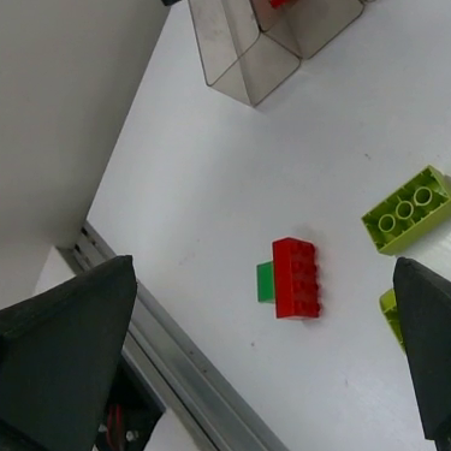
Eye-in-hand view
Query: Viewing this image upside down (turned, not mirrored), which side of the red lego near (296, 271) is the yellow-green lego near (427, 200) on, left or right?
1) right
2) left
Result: 2
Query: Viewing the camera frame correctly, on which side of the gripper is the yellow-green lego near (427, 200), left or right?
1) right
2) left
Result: 1
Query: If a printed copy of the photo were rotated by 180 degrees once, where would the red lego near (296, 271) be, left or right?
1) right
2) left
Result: 2
